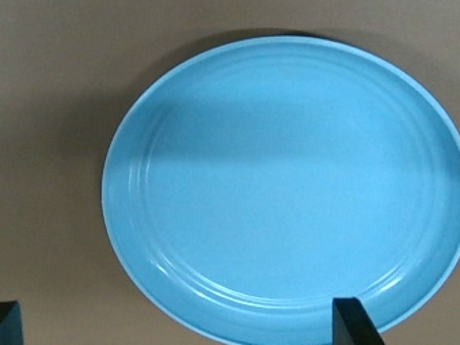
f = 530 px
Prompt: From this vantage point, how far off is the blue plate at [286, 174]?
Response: The blue plate sits about 11.5 inches away.

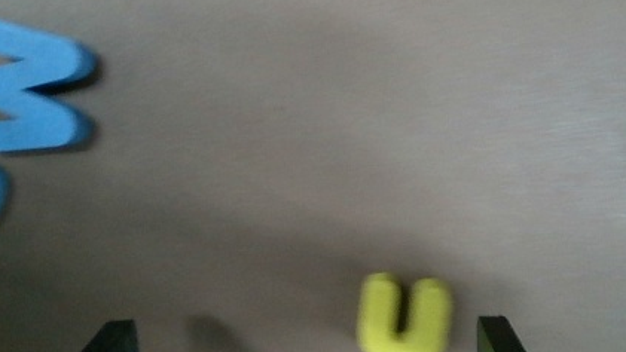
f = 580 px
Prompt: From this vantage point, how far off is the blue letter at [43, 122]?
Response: The blue letter at [43, 122] sits about 6.4 inches away.

